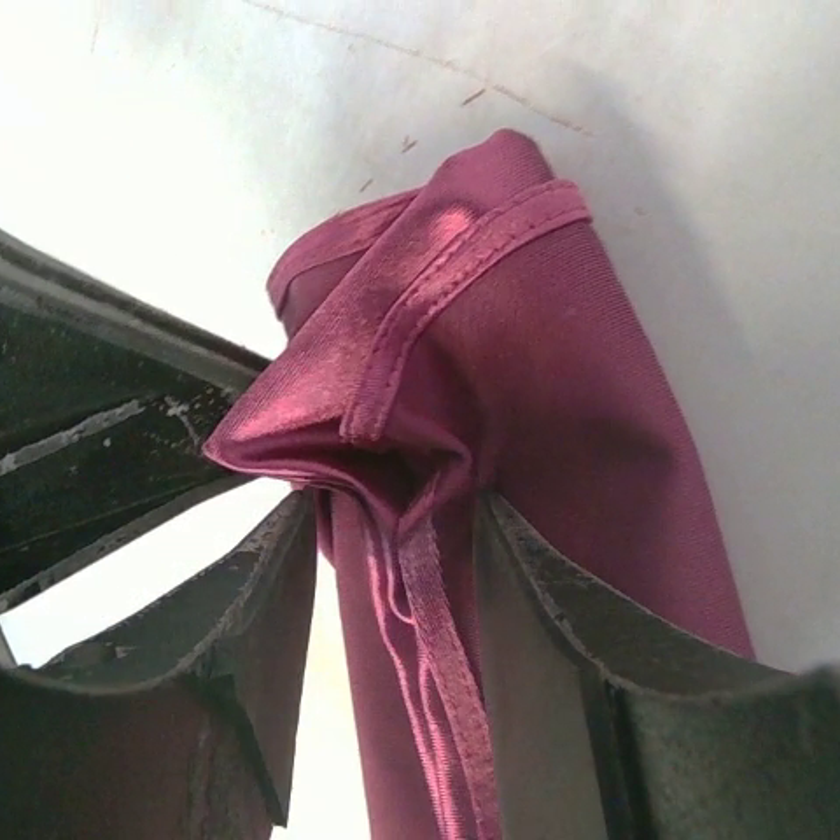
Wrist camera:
(1) Which side of the fingers is the cloth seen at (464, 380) on, and how far over?
Solution: 0.013 metres right
(2) What is the depth gap between the gripper fingertips and the cloth, along the approach direction only?
Solution: 0.009 metres
